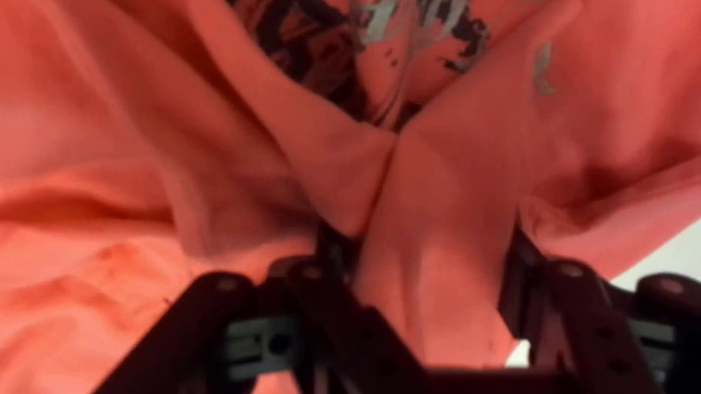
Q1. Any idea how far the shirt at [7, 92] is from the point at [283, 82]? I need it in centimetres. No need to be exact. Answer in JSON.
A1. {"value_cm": 7}

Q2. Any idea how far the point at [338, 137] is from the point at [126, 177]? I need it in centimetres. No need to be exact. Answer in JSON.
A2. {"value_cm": 6}

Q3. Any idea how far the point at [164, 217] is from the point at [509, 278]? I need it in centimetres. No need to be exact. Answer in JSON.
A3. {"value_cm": 10}

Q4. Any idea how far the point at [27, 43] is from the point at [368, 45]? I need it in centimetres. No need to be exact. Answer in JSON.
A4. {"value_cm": 8}

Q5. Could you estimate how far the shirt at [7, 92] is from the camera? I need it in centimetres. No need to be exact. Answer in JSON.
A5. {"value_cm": 13}

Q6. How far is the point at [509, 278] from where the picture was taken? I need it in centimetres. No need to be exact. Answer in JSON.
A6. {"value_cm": 15}

